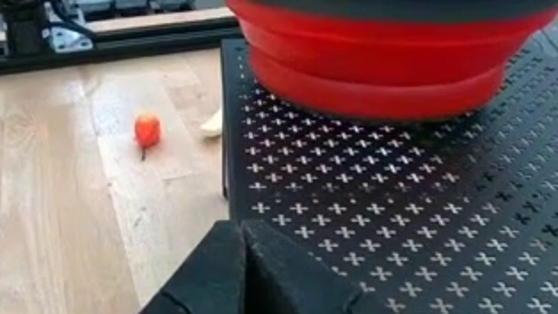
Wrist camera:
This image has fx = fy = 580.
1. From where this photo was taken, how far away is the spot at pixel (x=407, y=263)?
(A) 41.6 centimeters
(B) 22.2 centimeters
(B)
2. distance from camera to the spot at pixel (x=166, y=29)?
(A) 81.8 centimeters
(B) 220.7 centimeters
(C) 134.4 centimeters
(A)
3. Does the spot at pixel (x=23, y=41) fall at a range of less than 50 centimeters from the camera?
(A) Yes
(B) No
(B)
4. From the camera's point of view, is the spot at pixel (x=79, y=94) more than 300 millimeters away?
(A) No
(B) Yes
(B)
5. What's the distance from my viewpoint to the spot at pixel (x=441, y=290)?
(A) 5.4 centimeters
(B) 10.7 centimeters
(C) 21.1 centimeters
(C)
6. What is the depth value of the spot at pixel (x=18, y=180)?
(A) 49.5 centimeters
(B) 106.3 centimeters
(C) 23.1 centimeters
(A)
